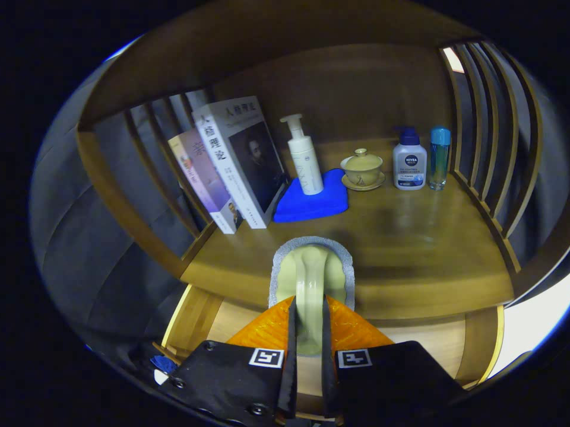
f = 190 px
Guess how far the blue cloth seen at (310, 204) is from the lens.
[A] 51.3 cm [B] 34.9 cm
B
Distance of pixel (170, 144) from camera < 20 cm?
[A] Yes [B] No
B
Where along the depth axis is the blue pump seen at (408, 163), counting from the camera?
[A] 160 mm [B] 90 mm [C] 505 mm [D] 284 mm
D
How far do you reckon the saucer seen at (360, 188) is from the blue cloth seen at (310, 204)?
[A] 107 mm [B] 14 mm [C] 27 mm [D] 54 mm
A
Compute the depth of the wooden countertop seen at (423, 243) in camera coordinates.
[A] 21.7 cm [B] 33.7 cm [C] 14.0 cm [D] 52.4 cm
A
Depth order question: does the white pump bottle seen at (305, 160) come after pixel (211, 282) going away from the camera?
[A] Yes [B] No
A
